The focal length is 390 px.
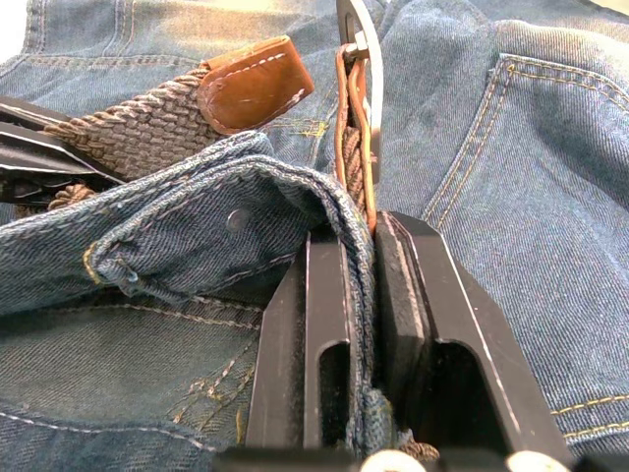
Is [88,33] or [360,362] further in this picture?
[88,33]

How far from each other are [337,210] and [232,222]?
3.0 centimetres

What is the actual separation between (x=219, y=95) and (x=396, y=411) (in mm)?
100

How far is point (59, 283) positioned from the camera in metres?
0.099

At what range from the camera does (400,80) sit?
0.182m

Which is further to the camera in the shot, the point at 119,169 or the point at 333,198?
the point at 119,169

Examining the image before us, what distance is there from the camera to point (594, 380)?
0.090 metres

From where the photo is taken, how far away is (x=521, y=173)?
0.145 metres

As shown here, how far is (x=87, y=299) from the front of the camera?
0.380ft

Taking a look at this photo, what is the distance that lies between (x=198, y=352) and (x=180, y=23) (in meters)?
0.274

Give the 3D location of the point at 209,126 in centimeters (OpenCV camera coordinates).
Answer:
(-3.4, -3.4, 12.4)

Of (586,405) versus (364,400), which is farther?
(586,405)

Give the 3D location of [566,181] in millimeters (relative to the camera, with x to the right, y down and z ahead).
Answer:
(93, -19, 143)

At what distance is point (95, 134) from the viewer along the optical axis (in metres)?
0.119

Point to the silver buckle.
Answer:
[352, 25]

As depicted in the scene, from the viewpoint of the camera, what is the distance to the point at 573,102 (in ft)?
0.501

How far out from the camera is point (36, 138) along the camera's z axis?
11.8cm

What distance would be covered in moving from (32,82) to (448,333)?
1.150 feet
